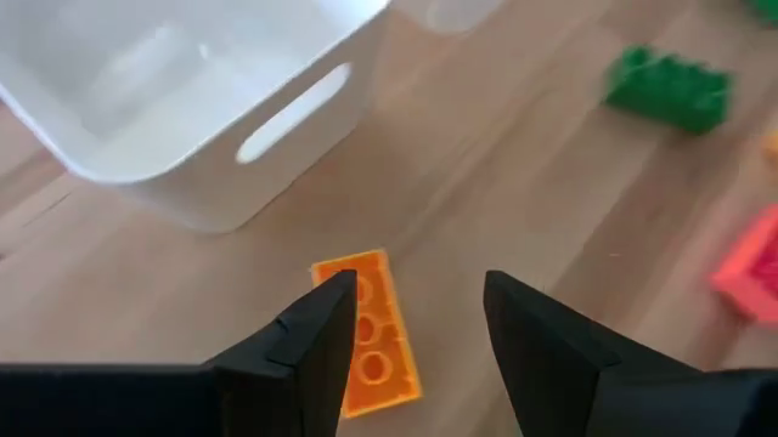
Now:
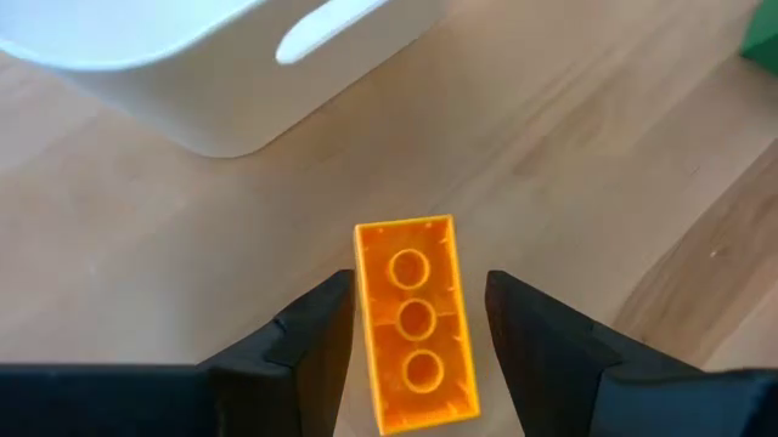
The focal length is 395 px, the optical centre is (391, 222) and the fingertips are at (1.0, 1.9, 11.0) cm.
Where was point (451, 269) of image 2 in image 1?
[387, 288]
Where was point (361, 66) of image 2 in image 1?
[313, 154]
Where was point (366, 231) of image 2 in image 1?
[322, 267]
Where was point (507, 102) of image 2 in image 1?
[430, 161]
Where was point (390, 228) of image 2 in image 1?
[339, 264]
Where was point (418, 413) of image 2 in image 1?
[373, 400]
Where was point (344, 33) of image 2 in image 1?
[290, 136]
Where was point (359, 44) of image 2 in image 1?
[305, 140]
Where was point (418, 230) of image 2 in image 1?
[360, 262]
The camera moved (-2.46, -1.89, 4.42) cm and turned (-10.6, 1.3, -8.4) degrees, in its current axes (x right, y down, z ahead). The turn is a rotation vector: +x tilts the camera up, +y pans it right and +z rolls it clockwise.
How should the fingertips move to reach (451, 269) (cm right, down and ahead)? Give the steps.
In image 1: (387, 288)
Lens distortion: small
With the camera's turn undone = (387, 288) rotated by (10.6, -1.3, 8.4) degrees = (374, 213)
Shift in x = 374 − 451 = -77 px
Pixels from centre = 374 − 391 = -17 px
Depth = (focal length × move right − pixels from centre × move ahead) / shift = (395 × (-2.46) − (-17) × 4.42) / (-77) = (-971.7 − (-75.14)) / (-77) = -896.56 / (-77) = 11.6 cm
Right of the camera = (x − centre x) × depth / focal length = (451 − 391) × 11.6 / 395 = 1.8 cm
Down from the camera = (y − centre y) × depth / focal length = (269 − 222) × 11.6 / 395 = 1.4 cm
From the fingertips = (right, down, depth) − fingertips = (1.8, 1.4, 11.6) − (1.0, 1.9, 11.0) = (0.8, -0.5, 0.6) cm
Would closing now pinch that exact spot? maybe
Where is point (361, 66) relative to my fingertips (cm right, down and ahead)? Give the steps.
In image 1: (313, 154)
Lens distortion: small
With the camera's turn undone = (313, 154) rotated by (10.6, -1.3, 8.4) degrees = (316, 63)
Shift in x = 316 − 361 = -45 px
Pixels from centre = 316 − 391 = -75 px
Depth = (focal length × move right − pixels from centre × move ahead) / shift = (395 × (-2.46) − (-75) × 4.42) / (-45) = (-971.7 − (-331.5)) / (-45) = -640.2 / (-45) = 14.2 cm
Right of the camera = (x − centre x) × depth / focal length = (361 − 391) × 14.2 / 395 = -1.1 cm
Down from the camera = (y − centre y) × depth / focal length = (66 − 222) × 14.2 / 395 = -5.6 cm
From the fingertips = (right, down, depth) − fingertips = (-1.1, -5.6, 14.2) − (1.0, 1.9, 11.0) = (-2.1, -7.5, 3.2) cm
Would closing now pinch that exact spot? no
